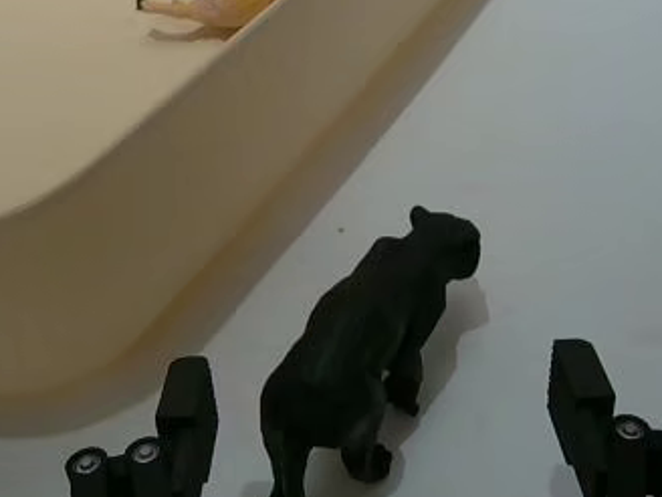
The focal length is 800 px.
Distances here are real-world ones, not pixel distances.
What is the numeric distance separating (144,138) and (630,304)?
0.158 metres

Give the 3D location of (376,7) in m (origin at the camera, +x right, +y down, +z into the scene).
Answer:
(0.016, -0.088, 0.283)

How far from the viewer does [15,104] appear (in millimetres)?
330

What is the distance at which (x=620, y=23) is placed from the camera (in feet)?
1.119

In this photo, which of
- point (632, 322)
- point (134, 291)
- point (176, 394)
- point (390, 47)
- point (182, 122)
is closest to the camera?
point (176, 394)

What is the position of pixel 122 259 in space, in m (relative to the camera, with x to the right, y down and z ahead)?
(-0.054, 0.003, 0.210)

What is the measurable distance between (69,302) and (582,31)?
248 millimetres

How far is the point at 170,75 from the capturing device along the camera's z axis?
13.23 inches

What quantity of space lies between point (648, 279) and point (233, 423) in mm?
139

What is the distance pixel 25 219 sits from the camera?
17.3cm

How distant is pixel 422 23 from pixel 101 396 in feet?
0.670

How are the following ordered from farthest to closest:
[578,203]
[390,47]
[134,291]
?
[390,47], [578,203], [134,291]

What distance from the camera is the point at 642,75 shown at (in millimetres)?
318

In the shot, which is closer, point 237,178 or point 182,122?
point 182,122

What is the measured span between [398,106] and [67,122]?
0.133 metres

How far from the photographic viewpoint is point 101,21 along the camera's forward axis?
1.195 feet

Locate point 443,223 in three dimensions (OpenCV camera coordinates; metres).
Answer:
(0.030, -0.007, 0.213)

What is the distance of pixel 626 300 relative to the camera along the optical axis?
0.250 metres

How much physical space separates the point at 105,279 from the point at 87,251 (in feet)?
0.049

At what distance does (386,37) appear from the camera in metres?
0.305

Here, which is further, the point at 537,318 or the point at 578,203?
the point at 578,203

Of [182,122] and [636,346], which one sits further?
[636,346]

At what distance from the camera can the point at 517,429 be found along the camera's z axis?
22.5 centimetres
